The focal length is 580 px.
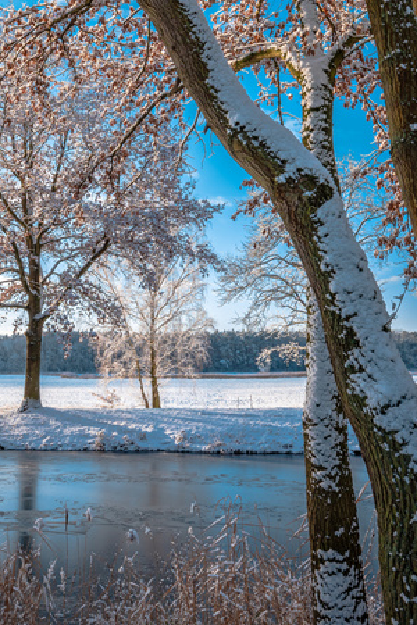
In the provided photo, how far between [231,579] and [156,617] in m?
1.30

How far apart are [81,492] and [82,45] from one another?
313 inches

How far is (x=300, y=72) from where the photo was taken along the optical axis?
4.37 meters

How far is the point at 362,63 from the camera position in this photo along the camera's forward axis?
16.7 ft

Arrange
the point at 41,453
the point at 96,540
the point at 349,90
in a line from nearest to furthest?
the point at 349,90
the point at 96,540
the point at 41,453

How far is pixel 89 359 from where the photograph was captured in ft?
177

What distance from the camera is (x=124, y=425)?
15.7 meters

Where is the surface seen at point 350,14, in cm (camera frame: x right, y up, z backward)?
(133, 282, -520)

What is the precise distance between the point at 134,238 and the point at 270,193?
41.0 feet

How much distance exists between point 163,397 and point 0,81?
25134 millimetres

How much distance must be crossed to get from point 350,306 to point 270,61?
3.48 meters

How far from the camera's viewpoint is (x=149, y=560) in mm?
7156

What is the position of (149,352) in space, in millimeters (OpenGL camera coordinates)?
(-2515, -1332, -24334)

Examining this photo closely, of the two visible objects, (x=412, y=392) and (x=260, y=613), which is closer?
(x=412, y=392)

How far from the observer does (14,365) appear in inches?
2233

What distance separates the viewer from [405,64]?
295 centimetres

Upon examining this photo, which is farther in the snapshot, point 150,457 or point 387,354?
point 150,457

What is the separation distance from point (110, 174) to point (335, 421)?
2.74 metres

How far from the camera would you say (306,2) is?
13.7 ft

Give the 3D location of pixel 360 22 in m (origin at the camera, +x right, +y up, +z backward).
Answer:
(1.32, 2.56, -4.86)

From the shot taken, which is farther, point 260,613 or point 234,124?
point 260,613

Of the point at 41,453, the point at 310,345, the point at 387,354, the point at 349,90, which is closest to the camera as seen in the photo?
the point at 387,354

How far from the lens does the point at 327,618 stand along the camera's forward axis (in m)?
4.02
